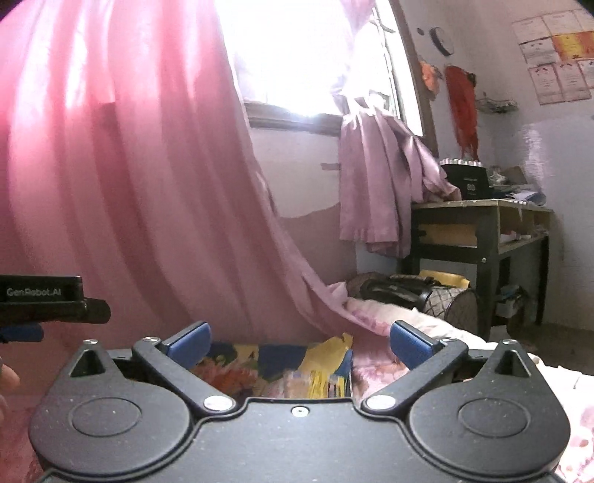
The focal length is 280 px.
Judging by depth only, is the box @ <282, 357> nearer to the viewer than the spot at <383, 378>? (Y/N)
N
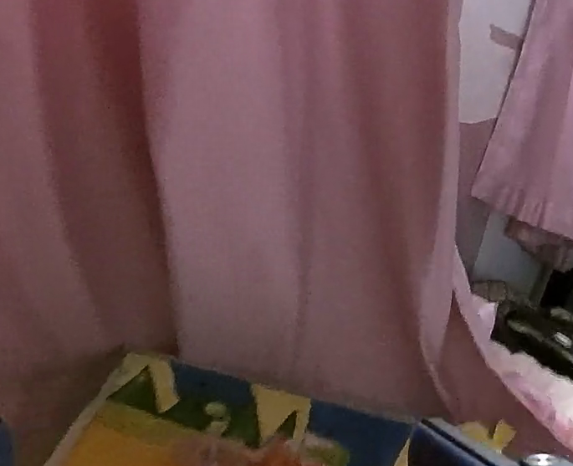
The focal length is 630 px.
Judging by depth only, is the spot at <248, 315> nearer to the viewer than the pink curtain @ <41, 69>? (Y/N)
N
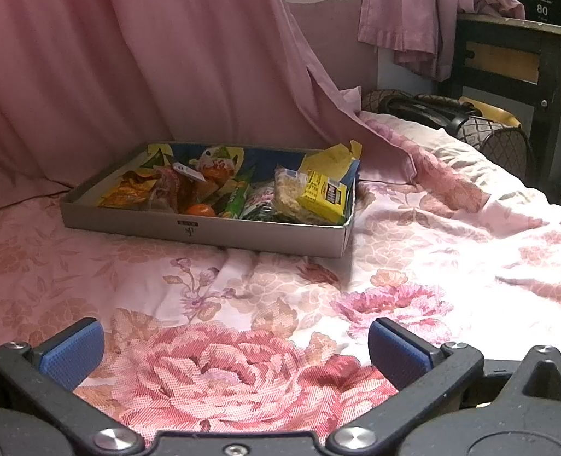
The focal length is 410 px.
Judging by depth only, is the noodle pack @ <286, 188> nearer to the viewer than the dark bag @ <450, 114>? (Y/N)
Y
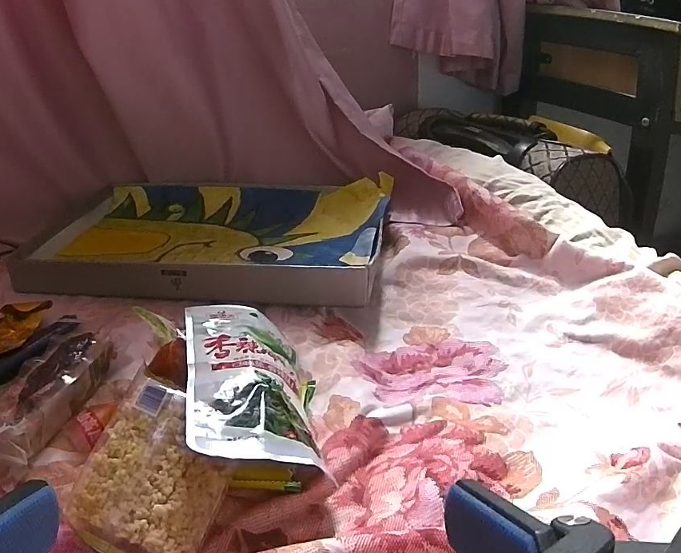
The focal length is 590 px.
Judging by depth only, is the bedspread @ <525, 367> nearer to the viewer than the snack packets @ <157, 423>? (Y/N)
N
